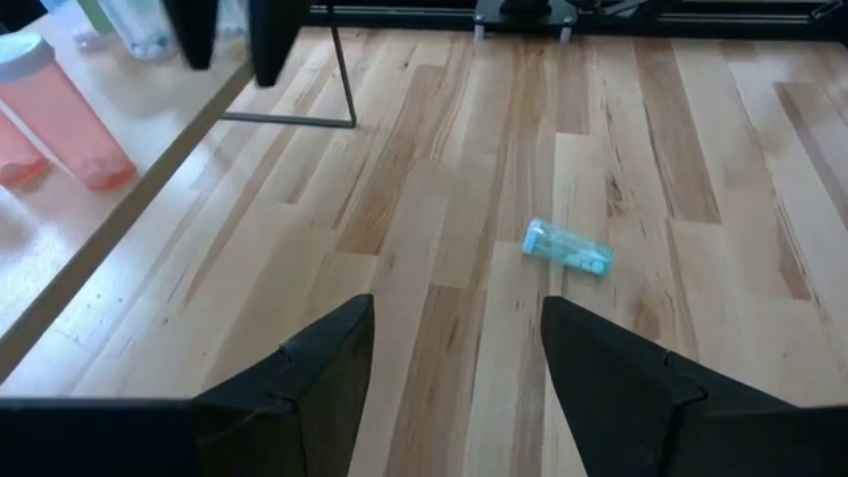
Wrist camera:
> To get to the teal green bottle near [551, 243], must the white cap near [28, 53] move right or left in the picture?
Right
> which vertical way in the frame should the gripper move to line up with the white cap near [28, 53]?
Up
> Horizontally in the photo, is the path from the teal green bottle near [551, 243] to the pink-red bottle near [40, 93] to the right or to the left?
Left
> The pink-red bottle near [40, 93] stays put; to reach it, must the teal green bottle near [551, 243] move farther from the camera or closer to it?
Closer
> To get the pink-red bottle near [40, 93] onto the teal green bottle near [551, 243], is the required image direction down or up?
Down
